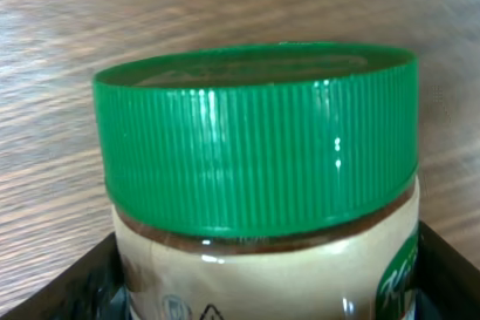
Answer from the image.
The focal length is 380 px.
How far are the gripper fingertips from the green ribbed lid near x=255, y=138? Round it. 5 cm
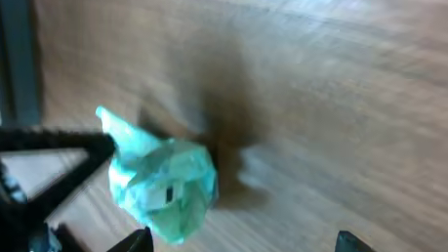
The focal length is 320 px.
How far are the gripper fingertips from the crumpled teal packet near x=165, y=189? Round it. 11 cm
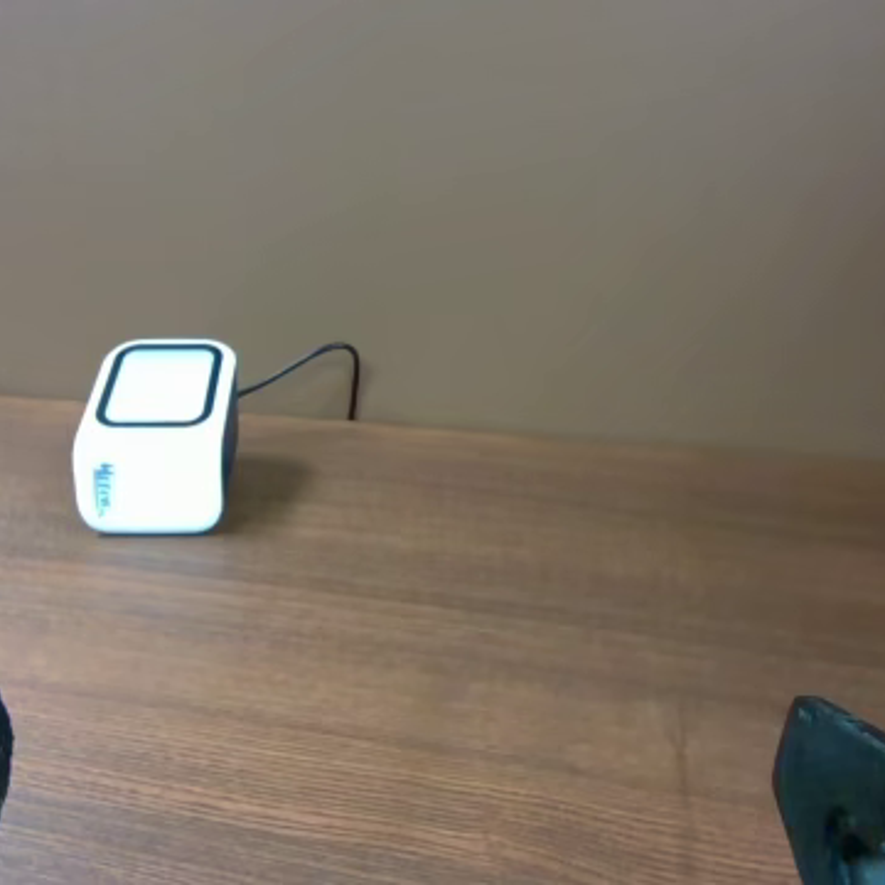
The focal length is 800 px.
How far are the gripper fingertips from the scanner near x=158, y=436? Round it. 41 cm
